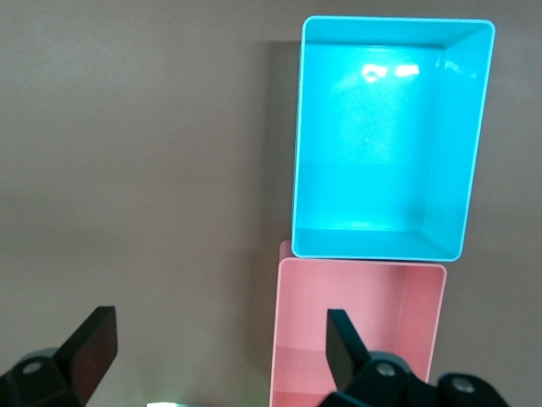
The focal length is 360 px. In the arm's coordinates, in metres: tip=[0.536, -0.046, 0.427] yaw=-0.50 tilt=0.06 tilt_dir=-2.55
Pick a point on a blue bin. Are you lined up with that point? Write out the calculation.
Blue bin: pixel (470, 147)
Spot straight below the gripper: (246, 178)
Gap right in the image ≈ 0.299 m
Gap up in the image ≈ 0.053 m
Image right, in the arm's axes = (cos(yaw), sin(yaw)) = (cos(-0.50), sin(-0.50)) = (0.878, -0.479)
Image up, in the arm's axes = (-sin(yaw), cos(yaw)) = (0.479, 0.878)
Move = gap right × image right + gap up × image up = 0.299 × (0.878, -0.479) + 0.053 × (0.479, 0.878) = (0.288, -0.097) m
Goal = tip + move = (0.536, -0.046) + (0.288, -0.097) = (0.824, -0.143) m
Length of the move = √(0.288² + (-0.097)²) = 0.304 m
Lined up (within 0.02 m)? 0.304 ≥ 0.02, so no
